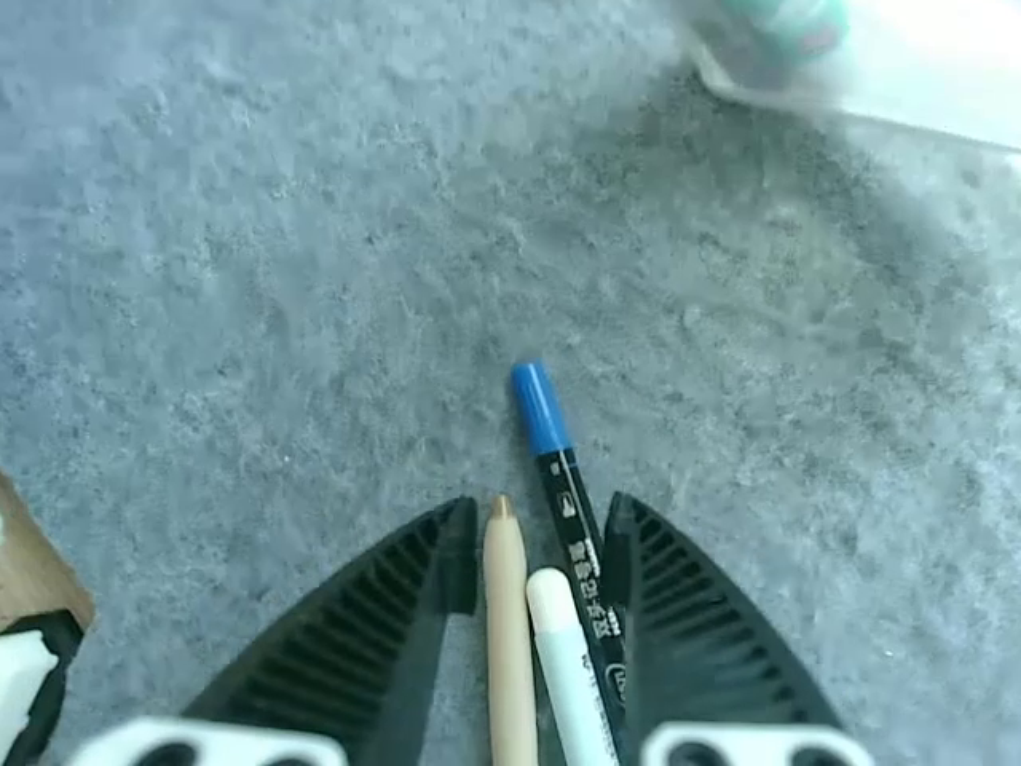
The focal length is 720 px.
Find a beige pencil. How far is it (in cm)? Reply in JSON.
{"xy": [508, 640], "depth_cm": 17.7}
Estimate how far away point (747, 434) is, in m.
0.195
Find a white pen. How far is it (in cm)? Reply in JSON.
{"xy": [562, 658], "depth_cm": 17.4}
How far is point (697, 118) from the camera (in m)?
0.216
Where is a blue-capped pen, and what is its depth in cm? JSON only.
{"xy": [543, 412], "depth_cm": 18.8}
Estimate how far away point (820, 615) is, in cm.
18.6
